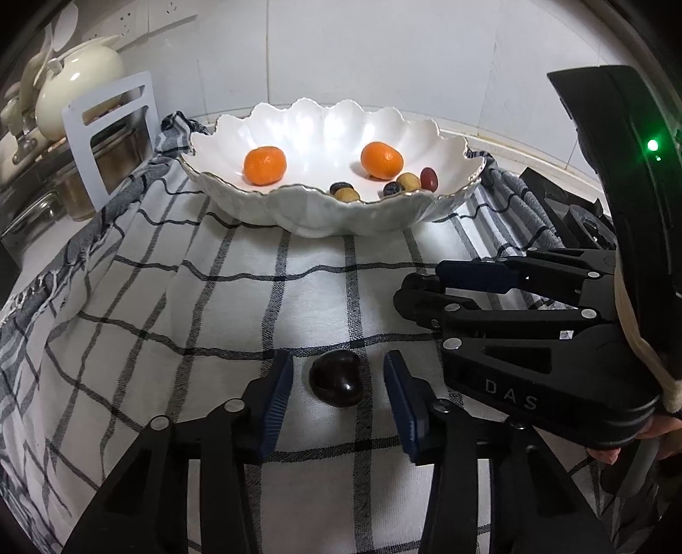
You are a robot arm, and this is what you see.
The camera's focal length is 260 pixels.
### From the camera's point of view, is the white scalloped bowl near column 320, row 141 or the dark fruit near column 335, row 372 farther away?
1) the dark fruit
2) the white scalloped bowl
2)

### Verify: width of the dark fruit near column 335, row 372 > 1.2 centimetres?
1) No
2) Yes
2)

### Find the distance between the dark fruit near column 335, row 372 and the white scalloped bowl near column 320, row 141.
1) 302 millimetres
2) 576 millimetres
1)

